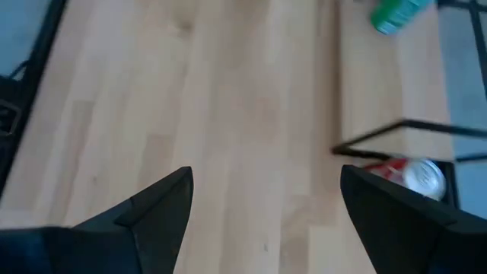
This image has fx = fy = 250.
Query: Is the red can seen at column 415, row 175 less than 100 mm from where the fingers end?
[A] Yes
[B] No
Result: [B] No
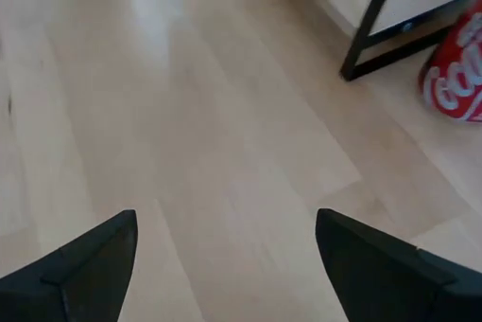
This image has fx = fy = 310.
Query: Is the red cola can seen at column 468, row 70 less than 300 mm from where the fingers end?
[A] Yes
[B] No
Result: [A] Yes
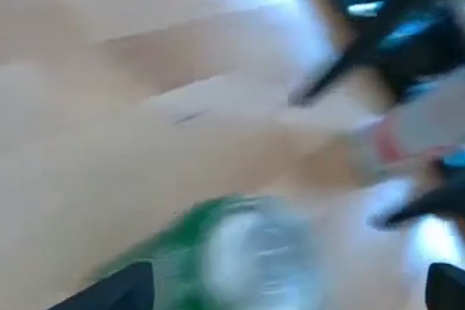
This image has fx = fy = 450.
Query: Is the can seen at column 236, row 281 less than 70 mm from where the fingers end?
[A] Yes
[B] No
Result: [A] Yes
